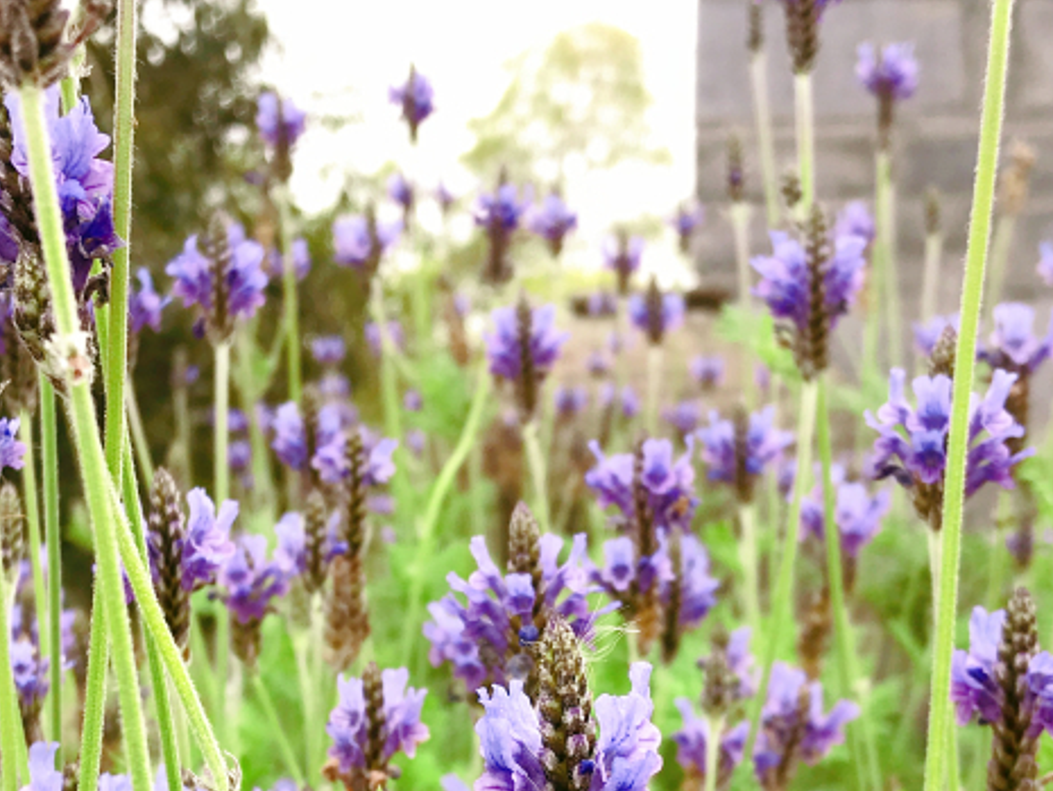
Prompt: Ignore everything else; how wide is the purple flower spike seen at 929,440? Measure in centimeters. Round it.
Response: 3

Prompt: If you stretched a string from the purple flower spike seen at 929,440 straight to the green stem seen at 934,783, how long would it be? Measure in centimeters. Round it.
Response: 10

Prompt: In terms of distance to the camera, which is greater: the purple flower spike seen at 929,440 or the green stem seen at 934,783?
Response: purple flower spike

